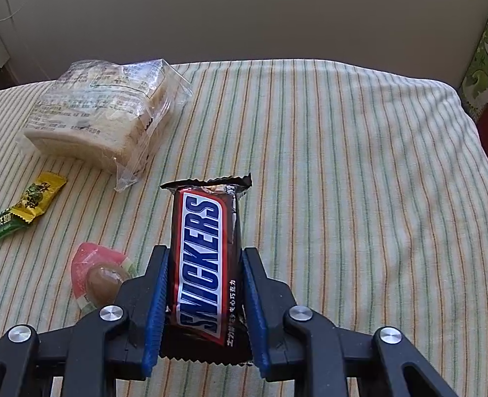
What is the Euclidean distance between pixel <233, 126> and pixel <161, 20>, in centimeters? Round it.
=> Looks like 44 cm.
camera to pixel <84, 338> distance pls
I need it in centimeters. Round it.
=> I'd estimate 6 cm.
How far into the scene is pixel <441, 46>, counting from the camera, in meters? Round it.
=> It's roughly 0.52 m from the lens.
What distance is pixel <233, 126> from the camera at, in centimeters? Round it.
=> Around 21 cm.
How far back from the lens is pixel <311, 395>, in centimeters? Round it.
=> It's 5 cm away.
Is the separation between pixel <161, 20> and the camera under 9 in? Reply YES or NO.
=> NO.
